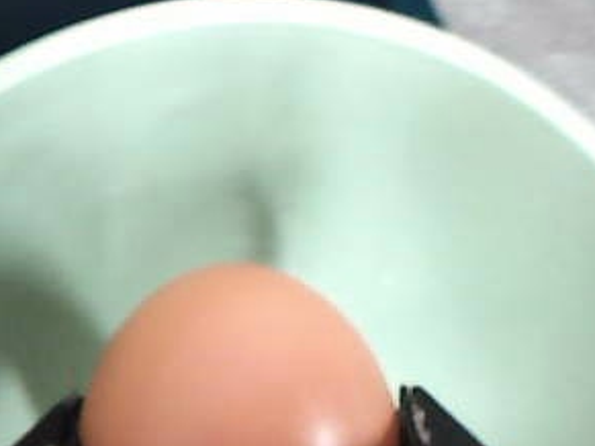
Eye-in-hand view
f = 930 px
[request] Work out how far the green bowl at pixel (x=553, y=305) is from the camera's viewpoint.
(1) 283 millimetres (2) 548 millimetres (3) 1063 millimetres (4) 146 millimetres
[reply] (4) 146 millimetres
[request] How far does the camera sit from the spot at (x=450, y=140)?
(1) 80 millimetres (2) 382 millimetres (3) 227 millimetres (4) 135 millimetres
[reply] (4) 135 millimetres
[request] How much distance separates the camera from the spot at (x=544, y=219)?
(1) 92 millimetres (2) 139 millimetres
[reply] (2) 139 millimetres
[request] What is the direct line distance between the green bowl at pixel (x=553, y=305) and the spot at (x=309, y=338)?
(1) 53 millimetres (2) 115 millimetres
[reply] (1) 53 millimetres
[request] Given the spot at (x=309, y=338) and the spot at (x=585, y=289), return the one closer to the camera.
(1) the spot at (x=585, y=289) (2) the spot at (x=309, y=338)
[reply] (2) the spot at (x=309, y=338)
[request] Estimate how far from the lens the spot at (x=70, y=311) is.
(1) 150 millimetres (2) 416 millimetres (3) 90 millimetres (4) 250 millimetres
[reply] (1) 150 millimetres
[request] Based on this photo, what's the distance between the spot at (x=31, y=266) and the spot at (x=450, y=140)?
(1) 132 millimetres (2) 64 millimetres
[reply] (2) 64 millimetres
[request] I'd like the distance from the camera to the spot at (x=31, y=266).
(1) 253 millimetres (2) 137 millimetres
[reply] (2) 137 millimetres
